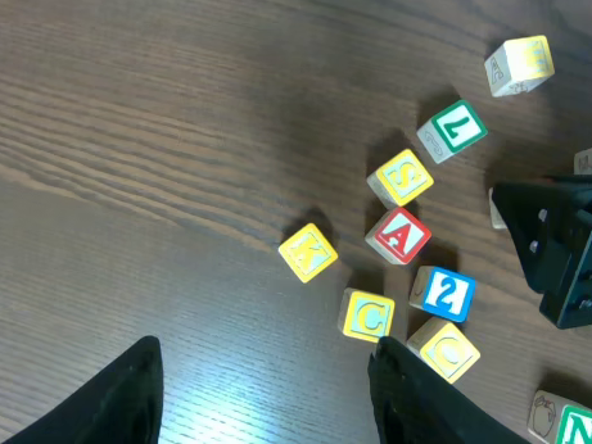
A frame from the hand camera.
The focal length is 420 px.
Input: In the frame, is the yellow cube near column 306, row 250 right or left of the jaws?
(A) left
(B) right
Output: (B) right
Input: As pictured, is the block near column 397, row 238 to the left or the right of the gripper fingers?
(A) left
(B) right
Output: (B) right
